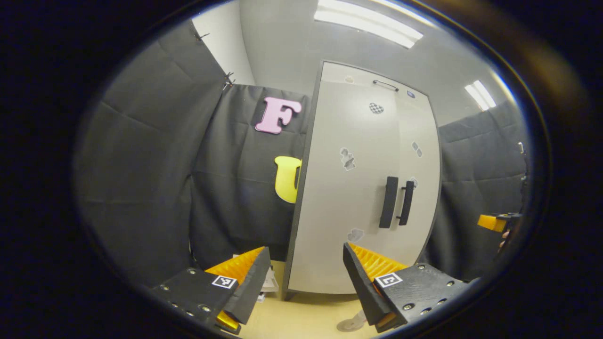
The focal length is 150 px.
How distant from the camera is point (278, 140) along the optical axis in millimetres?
1179

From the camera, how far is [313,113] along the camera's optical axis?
49.1 cm

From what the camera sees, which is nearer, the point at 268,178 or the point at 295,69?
the point at 268,178

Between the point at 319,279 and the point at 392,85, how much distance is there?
3.141 ft

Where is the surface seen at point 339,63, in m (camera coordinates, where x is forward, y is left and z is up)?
(0.523, -0.179, 0.581)

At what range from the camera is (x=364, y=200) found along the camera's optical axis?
17.35 inches

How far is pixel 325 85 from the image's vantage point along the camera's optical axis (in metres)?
0.50

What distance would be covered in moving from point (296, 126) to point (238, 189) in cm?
76.3

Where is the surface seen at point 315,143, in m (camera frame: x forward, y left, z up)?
(0.475, -0.046, 0.103)

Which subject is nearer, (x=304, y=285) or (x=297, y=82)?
(x=304, y=285)

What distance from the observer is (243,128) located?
1142 mm

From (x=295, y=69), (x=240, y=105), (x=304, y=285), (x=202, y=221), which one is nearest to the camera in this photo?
(x=304, y=285)

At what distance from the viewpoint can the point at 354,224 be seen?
0.43 meters

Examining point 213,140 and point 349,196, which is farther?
point 213,140

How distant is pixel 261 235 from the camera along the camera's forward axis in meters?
0.99

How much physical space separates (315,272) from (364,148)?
51.7cm

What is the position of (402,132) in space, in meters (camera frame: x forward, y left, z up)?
(0.473, -0.390, 0.172)

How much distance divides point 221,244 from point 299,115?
1372mm

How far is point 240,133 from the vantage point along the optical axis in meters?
1.13

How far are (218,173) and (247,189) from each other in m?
0.27

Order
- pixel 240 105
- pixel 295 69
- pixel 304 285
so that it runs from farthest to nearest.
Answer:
1. pixel 295 69
2. pixel 240 105
3. pixel 304 285

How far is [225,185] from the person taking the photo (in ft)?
3.29

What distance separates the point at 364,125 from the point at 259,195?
0.85 meters
